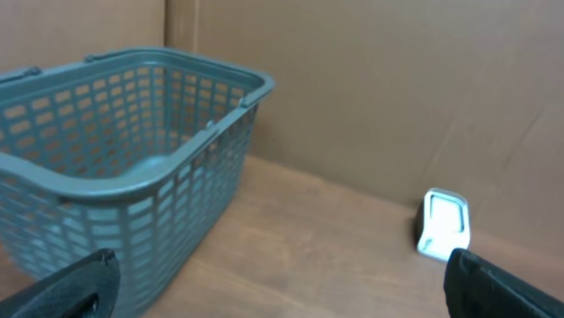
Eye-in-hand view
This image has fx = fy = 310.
### Camera distance of pixel (118, 194)?
~25 cm

### Can you see whether pixel (359, 199) or pixel (446, 106) is farther from the camera?
pixel (359, 199)

### Compute the depth of pixel (260, 295) in camera coordinates.
~50 cm

### Give me the depth of pixel (494, 159).
~68 cm

### distance camera pixel (272, 175)
~80 cm

### Estimate the real-world distance between pixel (272, 175) and pixel (446, 106).
~43 cm

### What is the distance between pixel (0, 176) and pixel (359, 199), measured point to point?
~68 cm

